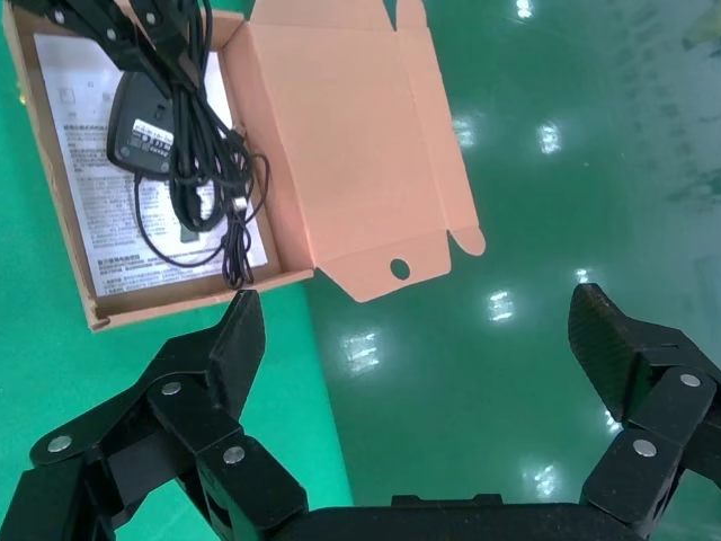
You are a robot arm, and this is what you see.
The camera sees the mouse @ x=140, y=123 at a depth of 40.4 centimetres.
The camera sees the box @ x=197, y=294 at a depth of 43.4 centimetres.
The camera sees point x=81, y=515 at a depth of 7.9 centimetres.
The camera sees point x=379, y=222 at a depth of 50.2 centimetres.
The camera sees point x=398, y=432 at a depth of 54.4 centimetres.
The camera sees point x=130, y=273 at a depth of 40.4 centimetres.
